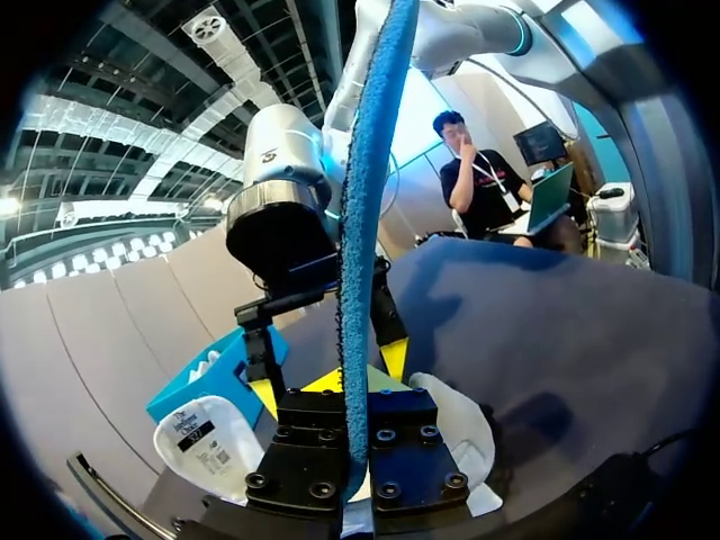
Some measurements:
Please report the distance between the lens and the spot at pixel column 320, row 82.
It's 4.75 m away.
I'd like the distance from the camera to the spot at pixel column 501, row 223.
1.12 m, roughly.
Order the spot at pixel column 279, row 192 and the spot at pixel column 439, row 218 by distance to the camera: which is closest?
That would be the spot at pixel column 279, row 192.
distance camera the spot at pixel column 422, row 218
It's 2.03 m away.
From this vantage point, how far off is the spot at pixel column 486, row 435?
Maybe 0.10 m.
